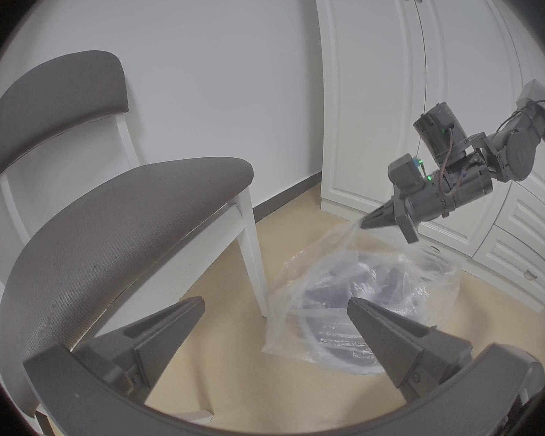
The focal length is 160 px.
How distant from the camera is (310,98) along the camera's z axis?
0.801 meters

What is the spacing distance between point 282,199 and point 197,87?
69.0 centimetres

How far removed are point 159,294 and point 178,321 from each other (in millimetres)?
72

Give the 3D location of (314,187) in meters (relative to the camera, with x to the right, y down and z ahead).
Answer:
(0.313, -0.229, 1.143)

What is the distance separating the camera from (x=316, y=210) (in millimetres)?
884

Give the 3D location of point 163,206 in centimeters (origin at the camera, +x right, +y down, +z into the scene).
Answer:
(-8.5, -1.0, 10.9)

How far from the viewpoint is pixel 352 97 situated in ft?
1.588

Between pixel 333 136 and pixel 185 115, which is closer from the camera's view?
pixel 185 115

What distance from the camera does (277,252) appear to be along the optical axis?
65.2 cm

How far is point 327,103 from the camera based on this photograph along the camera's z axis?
566 millimetres

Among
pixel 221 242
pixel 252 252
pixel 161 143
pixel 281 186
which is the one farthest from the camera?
pixel 281 186

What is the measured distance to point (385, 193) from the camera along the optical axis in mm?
580

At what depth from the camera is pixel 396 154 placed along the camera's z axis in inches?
18.73

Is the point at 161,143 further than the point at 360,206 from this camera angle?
No

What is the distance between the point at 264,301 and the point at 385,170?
0.640 m

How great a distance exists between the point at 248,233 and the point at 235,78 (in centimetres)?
60.3

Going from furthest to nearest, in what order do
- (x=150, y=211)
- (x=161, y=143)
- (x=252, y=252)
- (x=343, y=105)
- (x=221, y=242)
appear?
(x=343, y=105), (x=161, y=143), (x=252, y=252), (x=221, y=242), (x=150, y=211)

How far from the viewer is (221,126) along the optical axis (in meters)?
0.519

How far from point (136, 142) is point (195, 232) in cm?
43.2

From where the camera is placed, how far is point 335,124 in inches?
23.21

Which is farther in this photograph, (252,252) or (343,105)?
(343,105)

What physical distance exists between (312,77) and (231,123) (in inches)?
25.54

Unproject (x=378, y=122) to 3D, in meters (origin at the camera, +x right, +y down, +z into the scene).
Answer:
(0.395, -0.359, 0.468)
